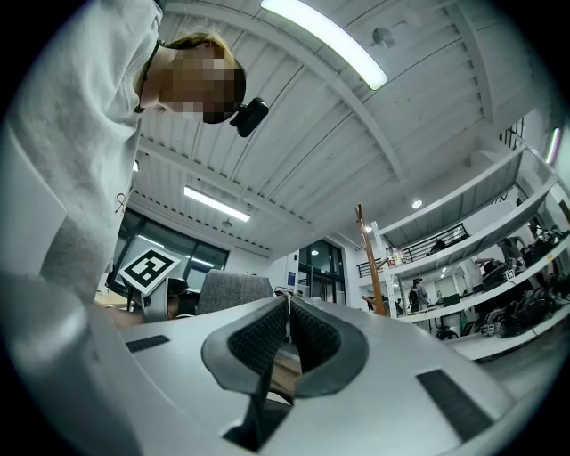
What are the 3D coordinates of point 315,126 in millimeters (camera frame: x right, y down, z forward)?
(339, -1197, 1335)

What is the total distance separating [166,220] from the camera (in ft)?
9.14

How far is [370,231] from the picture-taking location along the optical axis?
5791 mm

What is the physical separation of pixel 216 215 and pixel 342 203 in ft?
8.78

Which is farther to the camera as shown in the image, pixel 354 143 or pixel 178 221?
pixel 178 221

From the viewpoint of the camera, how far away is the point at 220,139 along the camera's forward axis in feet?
4.93

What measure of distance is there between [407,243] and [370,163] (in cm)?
118.0

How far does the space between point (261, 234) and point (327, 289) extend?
154.36 inches

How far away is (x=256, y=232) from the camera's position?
3301 mm

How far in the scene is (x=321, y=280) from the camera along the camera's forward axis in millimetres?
5306

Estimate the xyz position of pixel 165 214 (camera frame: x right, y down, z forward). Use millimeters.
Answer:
(-3064, -374, 2700)

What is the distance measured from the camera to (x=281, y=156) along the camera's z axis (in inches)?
66.19

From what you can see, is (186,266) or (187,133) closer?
(187,133)

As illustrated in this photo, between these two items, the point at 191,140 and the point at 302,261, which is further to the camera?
the point at 302,261

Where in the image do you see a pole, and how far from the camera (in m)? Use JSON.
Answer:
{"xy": [371, 265], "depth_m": 0.592}

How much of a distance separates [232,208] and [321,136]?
5.470ft

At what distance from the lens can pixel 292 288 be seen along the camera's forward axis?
13.338 feet

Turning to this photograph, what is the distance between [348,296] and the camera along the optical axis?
5.67 metres
